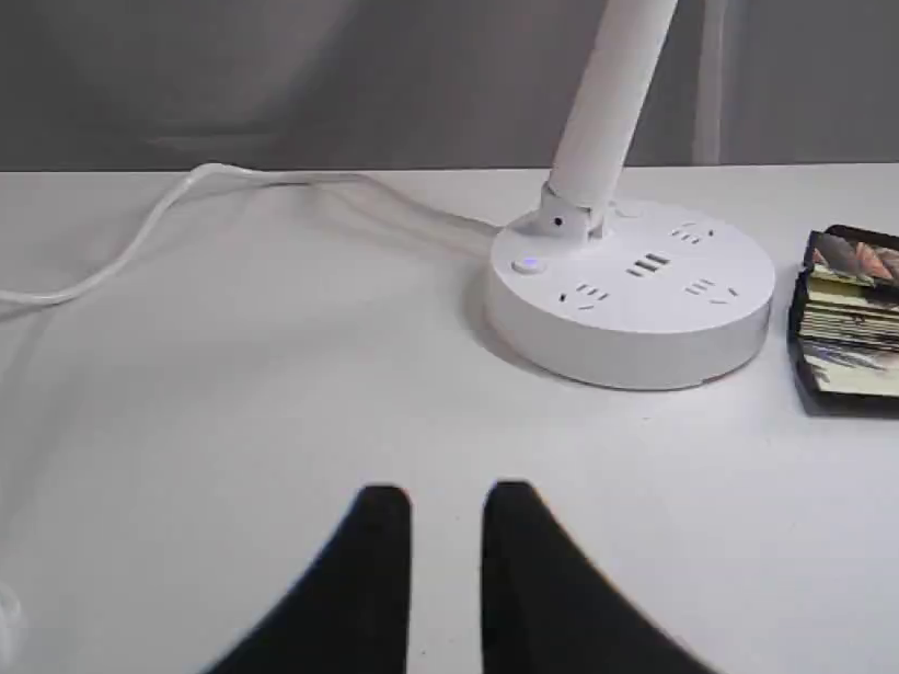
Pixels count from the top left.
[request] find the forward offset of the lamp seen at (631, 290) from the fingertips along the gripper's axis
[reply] 0.34 meters.
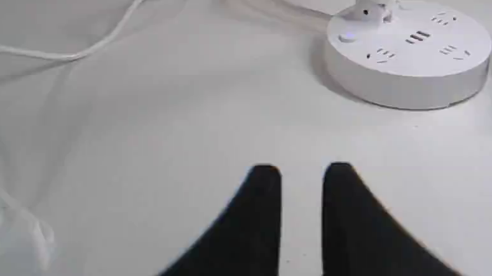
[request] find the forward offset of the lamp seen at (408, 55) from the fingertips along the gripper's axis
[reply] 0.33 meters.
